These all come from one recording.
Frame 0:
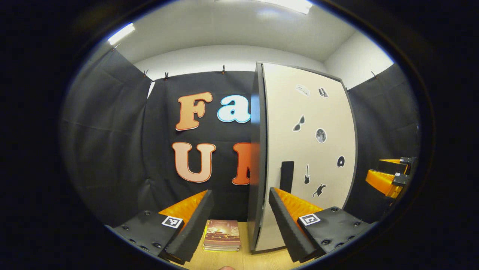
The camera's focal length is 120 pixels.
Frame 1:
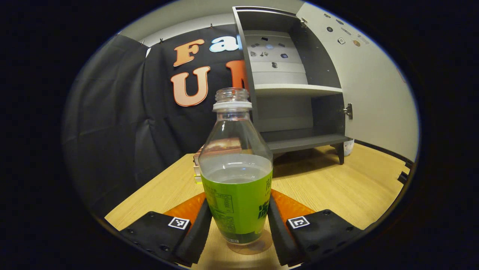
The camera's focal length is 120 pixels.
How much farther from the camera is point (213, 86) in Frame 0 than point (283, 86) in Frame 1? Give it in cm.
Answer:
57.6 cm.
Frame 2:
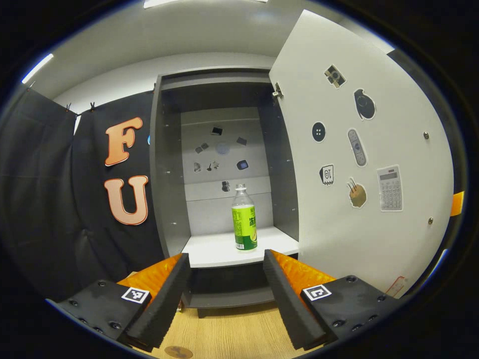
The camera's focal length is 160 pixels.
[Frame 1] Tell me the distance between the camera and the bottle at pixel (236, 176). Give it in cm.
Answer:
7.7 cm.
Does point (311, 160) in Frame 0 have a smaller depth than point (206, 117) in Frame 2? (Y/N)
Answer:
Y.
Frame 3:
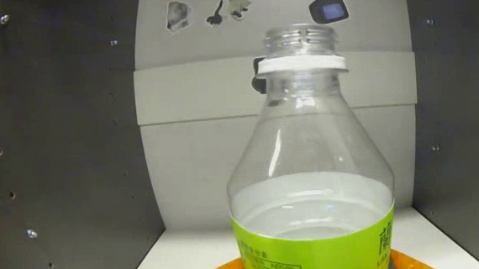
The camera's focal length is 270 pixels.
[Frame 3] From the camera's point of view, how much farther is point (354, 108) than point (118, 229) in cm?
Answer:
3.9 cm.
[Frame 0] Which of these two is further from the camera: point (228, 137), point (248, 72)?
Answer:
Point (248, 72).
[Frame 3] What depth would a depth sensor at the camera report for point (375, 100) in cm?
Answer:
28.1 cm.
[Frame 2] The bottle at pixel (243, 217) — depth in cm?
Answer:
39.2 cm.
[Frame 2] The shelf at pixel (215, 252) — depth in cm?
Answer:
40.9 cm.
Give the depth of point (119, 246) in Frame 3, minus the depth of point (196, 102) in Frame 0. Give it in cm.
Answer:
-59.6 cm.
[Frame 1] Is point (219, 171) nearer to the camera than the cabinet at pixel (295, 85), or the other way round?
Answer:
Point (219, 171).
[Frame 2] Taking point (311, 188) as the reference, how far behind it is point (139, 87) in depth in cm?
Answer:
56.6 cm.
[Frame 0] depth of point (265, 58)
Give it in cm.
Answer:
149.3 cm.
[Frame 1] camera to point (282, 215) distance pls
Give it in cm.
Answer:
7.5 cm.
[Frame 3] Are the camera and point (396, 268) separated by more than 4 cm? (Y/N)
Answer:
Y.
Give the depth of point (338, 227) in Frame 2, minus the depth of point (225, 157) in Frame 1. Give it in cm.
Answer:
14.4 cm.
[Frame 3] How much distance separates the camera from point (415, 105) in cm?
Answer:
27.5 cm.
